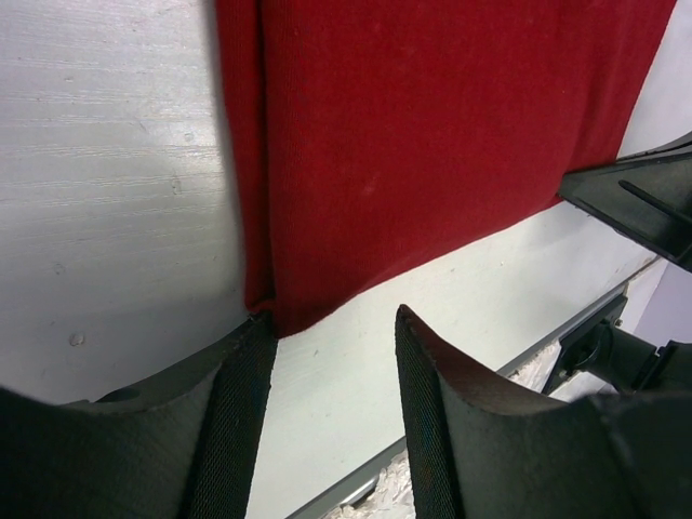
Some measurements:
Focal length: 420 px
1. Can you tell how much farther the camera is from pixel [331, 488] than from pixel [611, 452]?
Something like 20.6 cm.
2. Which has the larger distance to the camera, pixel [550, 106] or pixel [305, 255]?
My answer is pixel [550, 106].
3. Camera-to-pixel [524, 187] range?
About 21.9 cm from the camera.
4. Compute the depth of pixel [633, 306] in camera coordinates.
Pixel [633, 306] sits about 64.9 cm away.
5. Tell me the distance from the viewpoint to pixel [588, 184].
It's 24.8 cm away.
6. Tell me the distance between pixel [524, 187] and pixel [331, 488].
About 19.9 cm apart.
